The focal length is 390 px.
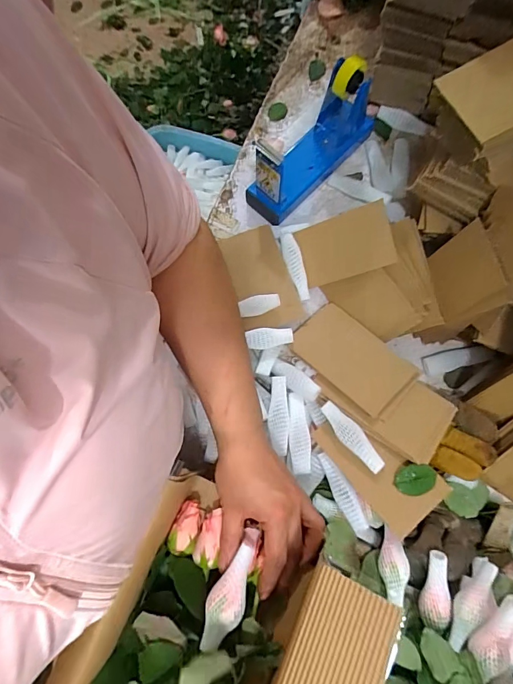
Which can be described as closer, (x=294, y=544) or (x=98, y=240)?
(x=98, y=240)

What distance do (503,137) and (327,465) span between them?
38.1cm

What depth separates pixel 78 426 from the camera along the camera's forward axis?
0.174 m

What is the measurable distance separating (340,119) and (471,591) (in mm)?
592

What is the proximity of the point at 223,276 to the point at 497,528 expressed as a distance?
1.300 feet

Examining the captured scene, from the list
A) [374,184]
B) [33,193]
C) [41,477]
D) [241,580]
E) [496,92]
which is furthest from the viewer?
[374,184]

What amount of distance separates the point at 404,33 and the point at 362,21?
0.772 feet

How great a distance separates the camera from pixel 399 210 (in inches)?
22.45

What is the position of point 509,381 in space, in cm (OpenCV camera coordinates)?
(26.5, 4.1, 40.4)

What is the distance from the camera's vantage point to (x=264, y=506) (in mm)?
331

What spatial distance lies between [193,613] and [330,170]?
57.3 cm

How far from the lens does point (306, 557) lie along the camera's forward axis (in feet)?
1.192

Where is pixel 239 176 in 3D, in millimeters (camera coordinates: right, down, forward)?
(-27, -253, 591)

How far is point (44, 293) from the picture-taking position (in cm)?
15.7

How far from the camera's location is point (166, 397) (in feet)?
0.801

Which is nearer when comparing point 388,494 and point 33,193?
point 33,193

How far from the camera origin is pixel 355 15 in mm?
658

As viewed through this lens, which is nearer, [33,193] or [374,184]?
[33,193]

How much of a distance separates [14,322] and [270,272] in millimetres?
401

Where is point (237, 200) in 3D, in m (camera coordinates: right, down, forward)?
(-0.028, -0.212, 0.576)

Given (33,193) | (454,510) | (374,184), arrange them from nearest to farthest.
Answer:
(33,193), (454,510), (374,184)

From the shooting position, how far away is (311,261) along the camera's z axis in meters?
0.519

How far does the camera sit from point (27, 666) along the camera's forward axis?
0.626 ft
